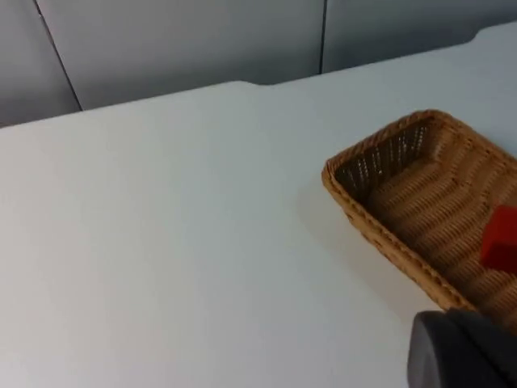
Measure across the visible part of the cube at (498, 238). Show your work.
True span ≈ 6.6 cm
Endpoints: (498, 207), (498, 270)
Apparent span = 270 − 207 = 63 px
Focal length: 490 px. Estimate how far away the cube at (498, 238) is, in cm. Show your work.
Distance = focal length × true span ÷ apparent span = 490 × 6.6 ÷ 63 = 51.3 cm
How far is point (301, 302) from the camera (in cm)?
53.1
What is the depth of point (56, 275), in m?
0.571
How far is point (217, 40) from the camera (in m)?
0.765
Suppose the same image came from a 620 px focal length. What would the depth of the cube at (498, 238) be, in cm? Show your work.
Distance = focal length × true span ÷ apparent span = 620 × 6.6 ÷ 63 = 65.0 cm
